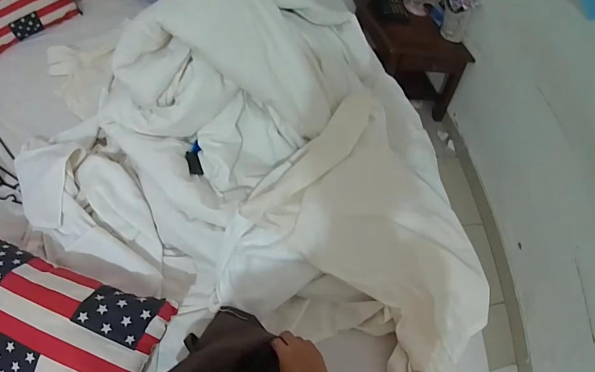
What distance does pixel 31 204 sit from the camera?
0.809 metres

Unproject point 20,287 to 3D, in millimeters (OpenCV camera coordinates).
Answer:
(-508, 178, 574)

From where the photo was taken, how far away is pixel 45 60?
123.2 centimetres

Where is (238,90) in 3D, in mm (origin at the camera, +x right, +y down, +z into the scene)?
(-128, -224, 896)

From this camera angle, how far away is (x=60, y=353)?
0.534 metres

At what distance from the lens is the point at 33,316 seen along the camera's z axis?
21.40 inches

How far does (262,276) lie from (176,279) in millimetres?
193

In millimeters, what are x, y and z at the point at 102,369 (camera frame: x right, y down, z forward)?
(-329, 319, 565)

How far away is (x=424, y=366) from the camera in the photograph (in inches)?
30.50

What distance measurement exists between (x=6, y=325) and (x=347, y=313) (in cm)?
69.9

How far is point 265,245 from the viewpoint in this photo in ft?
2.548

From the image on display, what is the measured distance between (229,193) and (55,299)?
43.1 centimetres

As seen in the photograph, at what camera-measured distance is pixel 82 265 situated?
729 millimetres

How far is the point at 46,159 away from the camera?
818 millimetres

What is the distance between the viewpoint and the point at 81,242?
0.752m
